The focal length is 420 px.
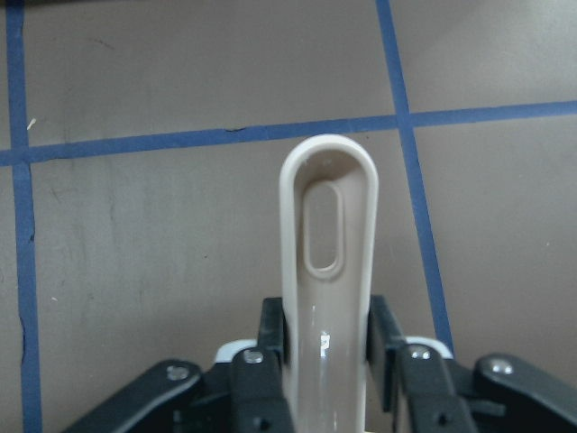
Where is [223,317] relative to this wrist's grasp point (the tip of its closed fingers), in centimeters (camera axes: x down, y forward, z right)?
(2.1, 8.7, -5.4)

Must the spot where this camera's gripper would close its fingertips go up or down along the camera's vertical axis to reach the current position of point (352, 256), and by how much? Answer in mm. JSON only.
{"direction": "up", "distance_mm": 24}

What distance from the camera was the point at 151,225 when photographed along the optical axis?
0.823 feet

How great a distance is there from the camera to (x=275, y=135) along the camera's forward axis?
0.268m

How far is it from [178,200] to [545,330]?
24.2 cm

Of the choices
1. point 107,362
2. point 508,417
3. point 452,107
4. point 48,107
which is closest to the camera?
point 508,417

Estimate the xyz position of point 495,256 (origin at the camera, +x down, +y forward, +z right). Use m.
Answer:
(0.026, 0.269, 0.127)

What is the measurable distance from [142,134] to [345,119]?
5.04 inches

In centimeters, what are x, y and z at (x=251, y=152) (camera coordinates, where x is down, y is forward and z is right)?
(-4.0, 26.4, -2.7)

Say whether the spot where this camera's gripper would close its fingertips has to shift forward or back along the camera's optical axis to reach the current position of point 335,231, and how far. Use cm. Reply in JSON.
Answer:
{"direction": "forward", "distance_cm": 9.9}

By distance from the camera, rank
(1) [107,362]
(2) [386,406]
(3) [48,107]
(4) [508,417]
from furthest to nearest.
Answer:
1. (3) [48,107]
2. (1) [107,362]
3. (2) [386,406]
4. (4) [508,417]

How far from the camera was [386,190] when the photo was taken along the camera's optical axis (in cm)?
26.9

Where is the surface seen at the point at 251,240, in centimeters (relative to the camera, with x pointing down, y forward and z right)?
(1.5, 25.5, -2.6)

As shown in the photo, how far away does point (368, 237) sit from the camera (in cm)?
14.5

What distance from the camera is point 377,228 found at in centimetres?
26.5

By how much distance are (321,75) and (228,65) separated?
6.1 cm

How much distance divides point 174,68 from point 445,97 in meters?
0.180

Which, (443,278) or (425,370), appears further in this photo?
(443,278)

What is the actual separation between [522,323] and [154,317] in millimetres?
224

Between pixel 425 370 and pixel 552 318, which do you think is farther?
pixel 552 318

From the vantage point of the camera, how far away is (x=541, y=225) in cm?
27.5

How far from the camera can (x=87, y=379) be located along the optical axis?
0.233 metres

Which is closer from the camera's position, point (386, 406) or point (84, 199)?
point (386, 406)

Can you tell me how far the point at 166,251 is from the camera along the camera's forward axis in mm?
249

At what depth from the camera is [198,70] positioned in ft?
0.886

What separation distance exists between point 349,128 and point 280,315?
0.541 feet

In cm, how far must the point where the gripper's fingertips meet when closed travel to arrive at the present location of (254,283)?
9.9
